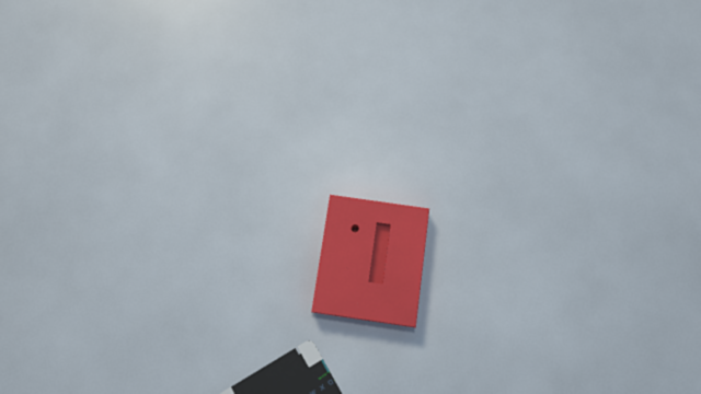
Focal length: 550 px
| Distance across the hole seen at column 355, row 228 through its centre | 0.4 centimetres |
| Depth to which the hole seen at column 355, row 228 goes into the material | 0.8 centimetres |
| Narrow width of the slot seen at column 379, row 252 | 0.7 centimetres |
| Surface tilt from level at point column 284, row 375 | 0 degrees |
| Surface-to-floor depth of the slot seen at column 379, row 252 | 0.4 centimetres |
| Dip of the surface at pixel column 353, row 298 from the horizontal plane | 0 degrees |
